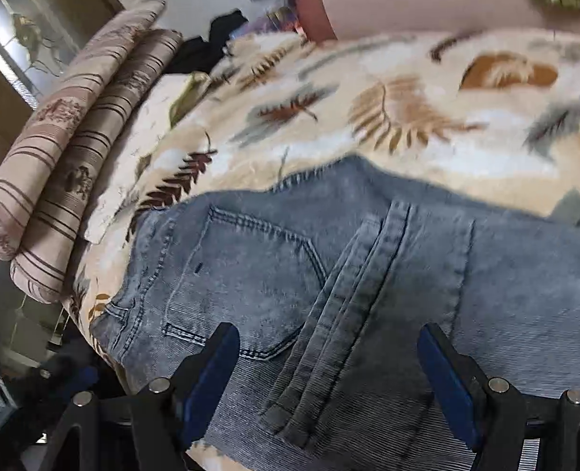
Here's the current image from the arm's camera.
Question: Give me the depth of the spot at (x=151, y=86). No need to be exact.
Answer: That's 0.60 m.

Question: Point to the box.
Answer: I don't see any box in this image.

Question: Looking at this photo, what's the depth of the spot at (x=437, y=272)? No need to be exact.
Answer: Looks like 0.16 m.

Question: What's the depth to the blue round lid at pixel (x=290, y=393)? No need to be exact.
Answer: I can't see the blue round lid here.

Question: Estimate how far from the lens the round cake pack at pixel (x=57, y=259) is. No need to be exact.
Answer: This photo doesn't show any round cake pack.

